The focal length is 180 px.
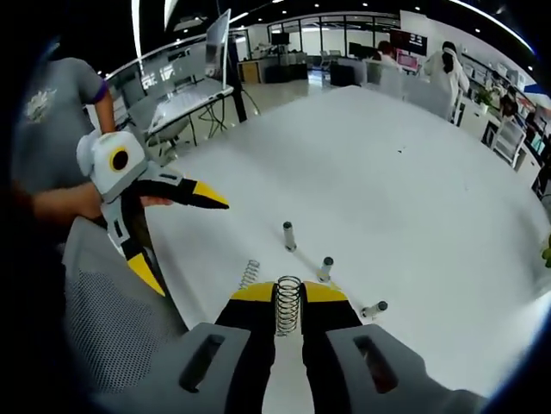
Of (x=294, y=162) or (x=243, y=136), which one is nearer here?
(x=294, y=162)

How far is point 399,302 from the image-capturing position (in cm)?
18.4

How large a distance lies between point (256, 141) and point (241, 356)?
51.2cm

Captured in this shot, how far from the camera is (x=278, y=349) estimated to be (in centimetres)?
17.0

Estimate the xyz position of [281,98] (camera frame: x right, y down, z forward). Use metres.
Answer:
(-0.008, -1.939, 2.962)

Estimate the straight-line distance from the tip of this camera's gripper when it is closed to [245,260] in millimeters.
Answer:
149

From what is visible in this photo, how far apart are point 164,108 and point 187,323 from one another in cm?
64.7

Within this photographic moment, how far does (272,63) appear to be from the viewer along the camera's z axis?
12.294ft

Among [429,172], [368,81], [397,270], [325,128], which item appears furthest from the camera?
[368,81]

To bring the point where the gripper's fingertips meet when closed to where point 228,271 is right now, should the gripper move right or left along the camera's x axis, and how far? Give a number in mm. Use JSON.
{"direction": "left", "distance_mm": 84}

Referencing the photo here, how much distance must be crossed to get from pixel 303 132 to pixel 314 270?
0.40 m

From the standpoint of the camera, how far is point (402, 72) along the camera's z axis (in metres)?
0.67

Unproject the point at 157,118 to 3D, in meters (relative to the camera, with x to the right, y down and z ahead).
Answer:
(-0.383, -0.264, 0.420)

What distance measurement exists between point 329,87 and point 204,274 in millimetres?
4260

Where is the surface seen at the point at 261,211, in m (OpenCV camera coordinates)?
(-0.037, 0.013, 0.319)

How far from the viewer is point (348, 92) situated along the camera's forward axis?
80.2 centimetres

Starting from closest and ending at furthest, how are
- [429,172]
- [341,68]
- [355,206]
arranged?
1. [355,206]
2. [429,172]
3. [341,68]

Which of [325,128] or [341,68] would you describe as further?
[341,68]

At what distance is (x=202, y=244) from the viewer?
0.28m

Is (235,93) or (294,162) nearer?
(294,162)

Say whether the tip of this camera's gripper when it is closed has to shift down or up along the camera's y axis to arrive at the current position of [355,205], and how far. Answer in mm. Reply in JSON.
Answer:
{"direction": "up", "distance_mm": 60}

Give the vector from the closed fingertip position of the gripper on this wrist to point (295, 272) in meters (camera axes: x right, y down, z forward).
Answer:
(0.014, 0.031, 0.114)

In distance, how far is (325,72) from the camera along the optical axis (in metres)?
4.10

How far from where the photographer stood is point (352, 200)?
0.31 m

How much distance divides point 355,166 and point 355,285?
0.26 m

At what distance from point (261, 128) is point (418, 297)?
0.59 meters

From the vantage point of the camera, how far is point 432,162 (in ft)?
1.20
